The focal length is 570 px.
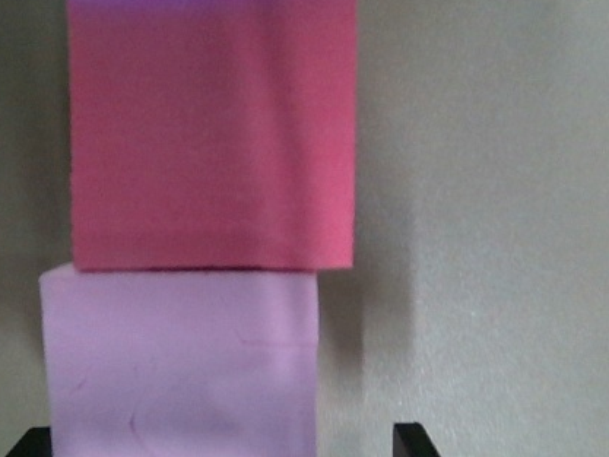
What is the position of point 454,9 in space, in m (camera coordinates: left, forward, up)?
(-0.045, 0.173, 0.066)

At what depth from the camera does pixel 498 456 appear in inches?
7.32

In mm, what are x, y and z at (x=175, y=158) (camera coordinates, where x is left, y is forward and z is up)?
(27, 115, 14)

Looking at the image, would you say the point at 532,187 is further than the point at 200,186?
Yes

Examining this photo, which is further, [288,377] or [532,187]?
[532,187]

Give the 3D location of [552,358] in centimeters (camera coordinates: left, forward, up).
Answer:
(-7.8, 18.4, -4.1)

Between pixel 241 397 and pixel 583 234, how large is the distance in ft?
0.40

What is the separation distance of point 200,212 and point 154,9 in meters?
0.04

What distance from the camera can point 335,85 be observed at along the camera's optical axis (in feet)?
0.38

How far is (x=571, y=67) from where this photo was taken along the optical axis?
6.93 inches

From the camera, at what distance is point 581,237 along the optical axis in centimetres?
18.0

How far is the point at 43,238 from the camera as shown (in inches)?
6.92

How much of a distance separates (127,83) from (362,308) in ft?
0.34

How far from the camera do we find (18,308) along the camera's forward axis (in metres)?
0.18

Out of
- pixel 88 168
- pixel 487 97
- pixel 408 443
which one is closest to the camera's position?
pixel 88 168

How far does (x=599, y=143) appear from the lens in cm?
17.8

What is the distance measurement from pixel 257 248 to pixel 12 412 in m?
0.12

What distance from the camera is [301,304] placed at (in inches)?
4.72

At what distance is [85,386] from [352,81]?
0.284 feet

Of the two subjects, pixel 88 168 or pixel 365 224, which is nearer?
pixel 88 168

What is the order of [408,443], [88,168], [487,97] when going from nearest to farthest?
[88,168]
[408,443]
[487,97]

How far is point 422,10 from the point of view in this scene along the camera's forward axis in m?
0.17

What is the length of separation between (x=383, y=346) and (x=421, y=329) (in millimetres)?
13
